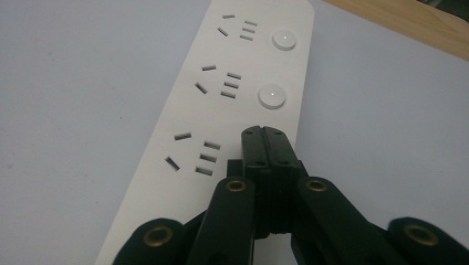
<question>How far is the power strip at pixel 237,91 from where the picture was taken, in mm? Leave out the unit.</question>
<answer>126</answer>
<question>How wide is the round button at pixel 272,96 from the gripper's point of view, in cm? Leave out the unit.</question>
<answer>1.4</answer>
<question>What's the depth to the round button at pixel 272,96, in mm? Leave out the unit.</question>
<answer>126</answer>
